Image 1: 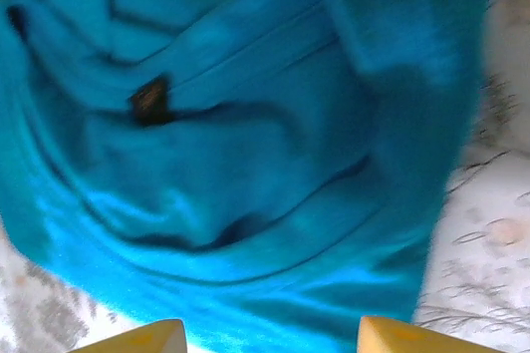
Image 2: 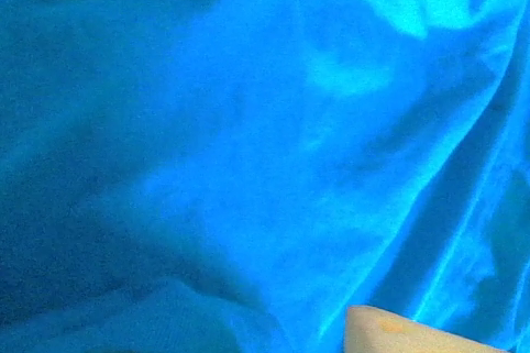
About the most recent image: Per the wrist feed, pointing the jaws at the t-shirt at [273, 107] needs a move up.
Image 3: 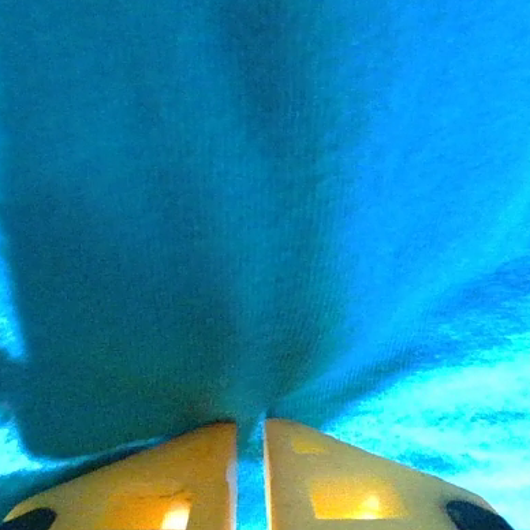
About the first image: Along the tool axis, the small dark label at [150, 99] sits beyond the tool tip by 6.8 cm.
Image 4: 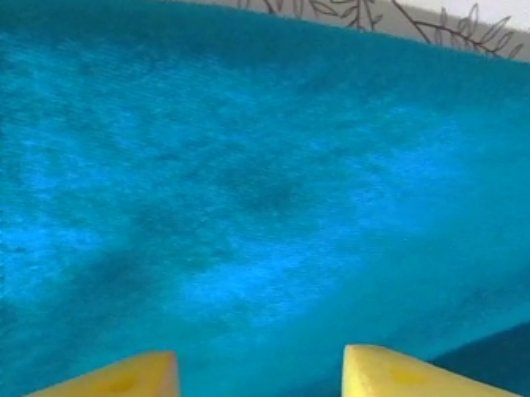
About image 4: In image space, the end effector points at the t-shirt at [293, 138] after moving up.
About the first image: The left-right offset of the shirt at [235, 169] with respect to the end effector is 1.1 cm left.
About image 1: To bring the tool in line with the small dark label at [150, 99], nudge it left.
